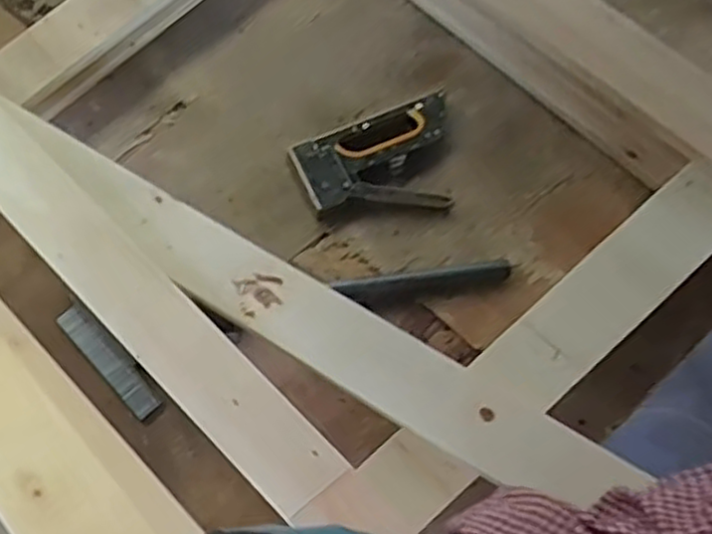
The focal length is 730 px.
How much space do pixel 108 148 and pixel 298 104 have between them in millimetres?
209

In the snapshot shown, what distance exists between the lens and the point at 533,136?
0.873 metres

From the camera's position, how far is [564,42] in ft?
2.685

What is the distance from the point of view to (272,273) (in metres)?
0.670

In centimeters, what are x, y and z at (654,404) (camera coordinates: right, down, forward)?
(49.8, 25.2, 143.5)

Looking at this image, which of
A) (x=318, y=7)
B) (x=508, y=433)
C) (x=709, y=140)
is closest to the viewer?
(x=508, y=433)

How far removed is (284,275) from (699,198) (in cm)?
38.3

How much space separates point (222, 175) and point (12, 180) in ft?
0.746

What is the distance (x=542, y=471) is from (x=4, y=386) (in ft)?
1.431

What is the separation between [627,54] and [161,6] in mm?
455

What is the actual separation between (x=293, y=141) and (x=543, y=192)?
0.258 metres

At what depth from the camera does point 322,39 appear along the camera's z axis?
852mm

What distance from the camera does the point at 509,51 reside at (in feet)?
2.809

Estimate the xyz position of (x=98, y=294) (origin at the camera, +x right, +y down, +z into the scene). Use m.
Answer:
(-0.227, 0.023, 0.620)

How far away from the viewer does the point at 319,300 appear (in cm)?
66.0

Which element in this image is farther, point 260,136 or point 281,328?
point 260,136

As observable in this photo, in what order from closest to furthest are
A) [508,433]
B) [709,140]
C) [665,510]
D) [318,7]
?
[665,510]
[508,433]
[709,140]
[318,7]

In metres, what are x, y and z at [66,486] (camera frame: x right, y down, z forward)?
(-0.179, 0.136, 0.417)

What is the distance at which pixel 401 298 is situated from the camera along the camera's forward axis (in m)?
0.764

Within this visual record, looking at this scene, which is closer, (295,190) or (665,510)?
(665,510)

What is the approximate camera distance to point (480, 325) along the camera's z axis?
78.0 centimetres

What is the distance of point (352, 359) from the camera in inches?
25.45
